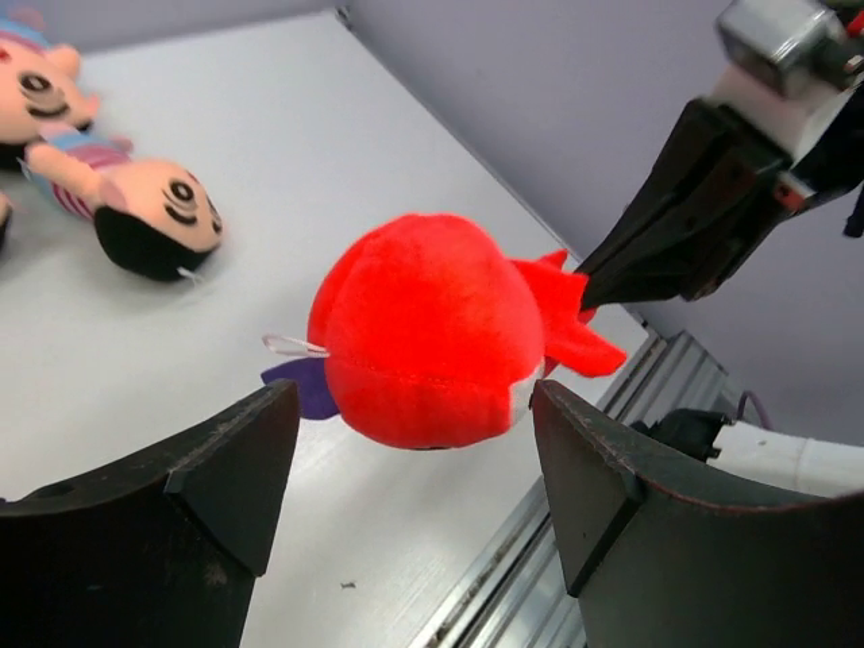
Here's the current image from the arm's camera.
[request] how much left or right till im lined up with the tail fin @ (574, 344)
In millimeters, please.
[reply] Right by 76 mm
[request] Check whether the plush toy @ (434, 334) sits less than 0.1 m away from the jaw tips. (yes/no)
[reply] Yes
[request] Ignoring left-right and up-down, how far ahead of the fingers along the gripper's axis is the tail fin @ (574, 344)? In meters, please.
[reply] ~0.080 m
